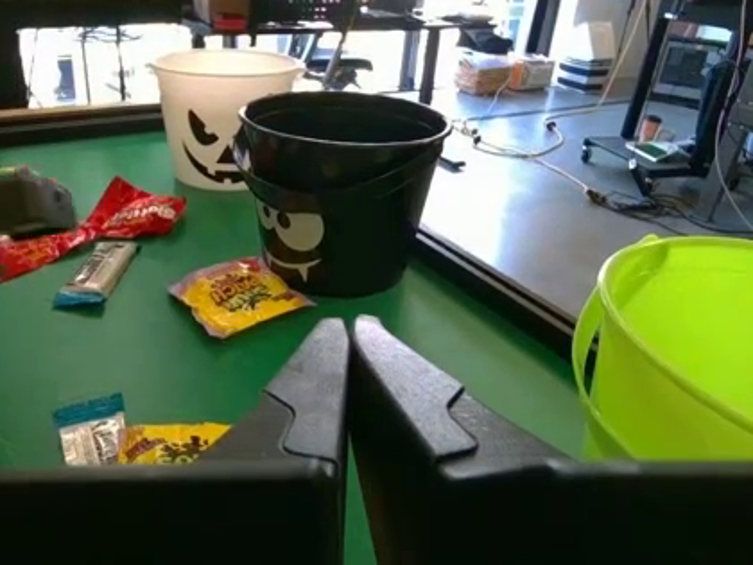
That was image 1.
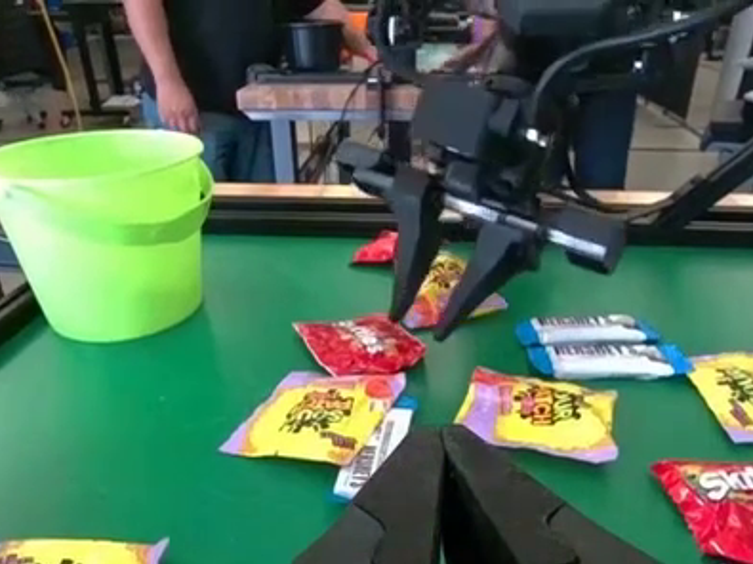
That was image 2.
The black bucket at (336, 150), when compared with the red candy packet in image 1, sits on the right.
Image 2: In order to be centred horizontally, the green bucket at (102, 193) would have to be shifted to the right.
